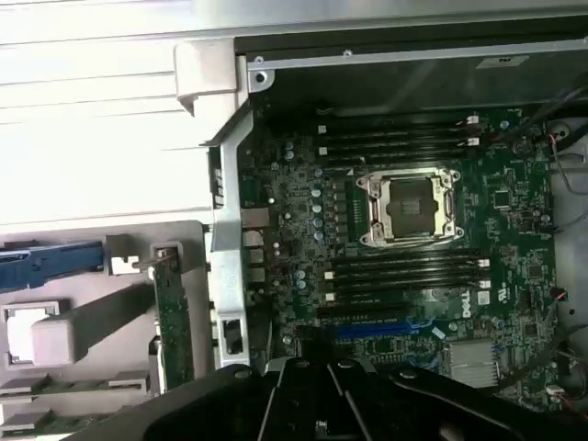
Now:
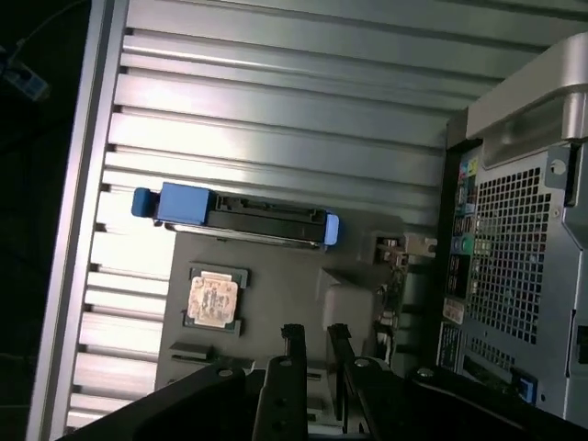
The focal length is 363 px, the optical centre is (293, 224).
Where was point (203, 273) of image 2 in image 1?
[17, 312]
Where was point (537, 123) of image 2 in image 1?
hidden
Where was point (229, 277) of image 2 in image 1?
[42, 310]
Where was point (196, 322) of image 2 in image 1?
[21, 358]
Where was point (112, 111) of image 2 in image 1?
out of view
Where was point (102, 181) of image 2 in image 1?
out of view
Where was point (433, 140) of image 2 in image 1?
hidden
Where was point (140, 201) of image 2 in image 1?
out of view
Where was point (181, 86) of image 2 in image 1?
out of view
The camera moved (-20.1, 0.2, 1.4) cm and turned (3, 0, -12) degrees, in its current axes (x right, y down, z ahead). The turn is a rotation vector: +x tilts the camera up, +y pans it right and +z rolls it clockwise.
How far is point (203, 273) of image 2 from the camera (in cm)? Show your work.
In image 1: (17, 312)
Lens distortion: small
With the camera's turn undone = (17, 312) rotated by (-3, 0, 12) degrees = (0, 272)
Shift in x = 0 - 203 = -203 px
Pixels from centre = 0 - 293 = -293 px
Depth = (focal length * move right - pixels from centre * move ahead) / shift = (363 * (-20.1) - (-293) * 1.4) / (-203) = (-7296.3 - (-410.2)) / (-203) = -6886.1 / (-203) = 33.9 cm
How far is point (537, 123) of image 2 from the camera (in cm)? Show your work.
In image 1: hidden, so can't triangulate
Estimated depth ≈ 24.4 cm
